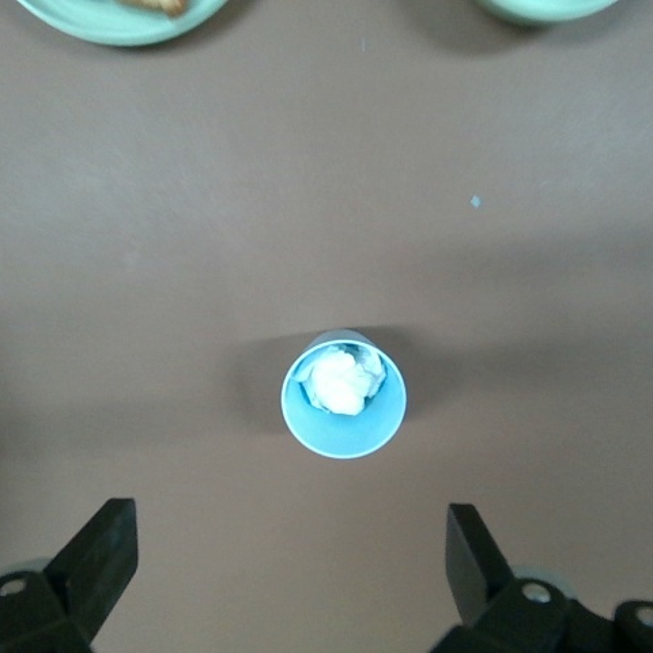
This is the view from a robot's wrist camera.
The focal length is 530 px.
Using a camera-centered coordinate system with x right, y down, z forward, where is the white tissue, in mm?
(12, 29, 363)
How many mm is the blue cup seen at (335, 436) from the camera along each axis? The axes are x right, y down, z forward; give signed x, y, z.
(7, 71, 359)
